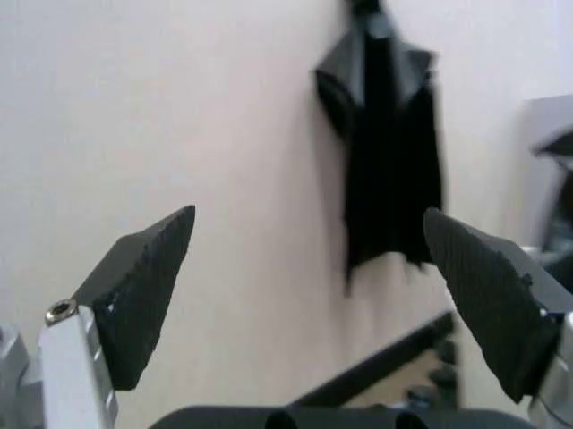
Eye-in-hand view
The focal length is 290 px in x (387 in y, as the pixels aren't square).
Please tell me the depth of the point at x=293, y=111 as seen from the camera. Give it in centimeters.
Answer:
The distance between the lens and the point at x=293, y=111 is 50.5 cm.
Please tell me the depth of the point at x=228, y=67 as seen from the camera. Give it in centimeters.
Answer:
The distance between the lens and the point at x=228, y=67 is 44.7 cm.
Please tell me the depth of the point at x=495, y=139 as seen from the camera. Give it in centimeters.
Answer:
The distance between the lens and the point at x=495, y=139 is 80.3 cm.
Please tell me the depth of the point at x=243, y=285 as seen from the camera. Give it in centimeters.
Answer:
The distance between the lens and the point at x=243, y=285 is 48.9 cm.
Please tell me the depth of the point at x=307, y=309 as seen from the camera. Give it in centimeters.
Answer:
The distance between the lens and the point at x=307, y=309 is 55.5 cm.
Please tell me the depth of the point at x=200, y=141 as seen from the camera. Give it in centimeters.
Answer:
The distance between the lens and the point at x=200, y=141 is 43.7 cm.
